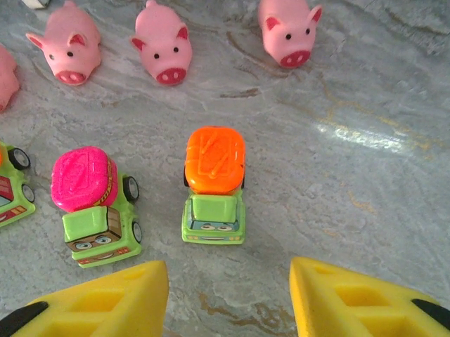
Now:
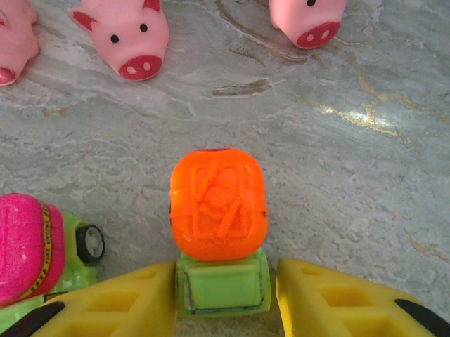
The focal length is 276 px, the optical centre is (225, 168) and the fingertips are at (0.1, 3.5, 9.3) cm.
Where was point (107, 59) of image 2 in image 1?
[150, 69]
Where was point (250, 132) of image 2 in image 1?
[244, 123]
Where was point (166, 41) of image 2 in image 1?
[189, 59]
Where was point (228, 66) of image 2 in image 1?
[232, 78]
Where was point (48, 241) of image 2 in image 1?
[110, 175]
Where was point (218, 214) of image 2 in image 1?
[213, 161]
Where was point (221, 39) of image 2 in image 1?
[228, 59]
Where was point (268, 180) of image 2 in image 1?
[255, 155]
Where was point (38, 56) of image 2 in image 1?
[99, 66]
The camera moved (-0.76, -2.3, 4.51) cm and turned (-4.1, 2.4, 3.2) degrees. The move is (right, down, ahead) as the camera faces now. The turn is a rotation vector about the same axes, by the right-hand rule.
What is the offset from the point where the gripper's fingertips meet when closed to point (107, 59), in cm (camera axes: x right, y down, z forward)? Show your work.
Match in image 1: (150, 69)
Lens distortion: small
With the camera's turn undone = (150, 69) rotated by (4.1, -2.4, -3.2) degrees = (129, 50)
Parallax in x = 129 - 107 = 22 px
Pixels from centre = 129 - 225 = -96 px
Depth = (focal length · move right - pixels from centre · move ahead) / parallax = (276 · (-0.76) - (-96) · 4.51) / 22 = (-209.76 - (-432.96)) / 22 = 223.2 / 22 = 10.1 cm
Right of the camera = (x - centre x) · depth / focal length = (107 - 225) · 10.1 / 276 = -4.3 cm
Down from the camera = (y - centre y) · depth / focal length = (59 - 168) · 10.1 / 276 = -4.0 cm
From the fingertips = (right, down, depth) - fingertips = (-4.3, -4.0, 10.1) - (0.1, 3.5, 9.3) = (-4.4, -7.5, 0.8) cm
Would closing now pinch that exact spot? no
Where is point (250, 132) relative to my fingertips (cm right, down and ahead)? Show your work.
Match in image 1: (244, 123)
Lens distortion: small
With the camera's turn undone = (244, 123) rotated by (4.1, -2.4, -3.2) degrees = (229, 102)
Parallax in y = 102 - 132 = -30 px
Pixels from centre = 102 - 168 = -66 px
Depth = (focal length · move down - pixels from centre · move ahead) / parallax = (276 · (-2.3) - (-66) · 4.51) / (-30) = (-634.8 - (-297.66)) / (-30) = -337.14 / (-30) = 11.2 cm
Right of the camera = (x - centre x) · depth / focal length = (250 - 225) · 11.2 / 276 = 1.0 cm
Down from the camera = (y - centre y) · depth / focal length = (132 - 168) · 11.2 / 276 = -1.5 cm
From the fingertips = (right, down, depth) - fingertips = (1.0, -1.5, 11.2) - (0.1, 3.5, 9.3) = (0.9, -5.0, 1.9) cm
Would closing now pinch that exact spot? no
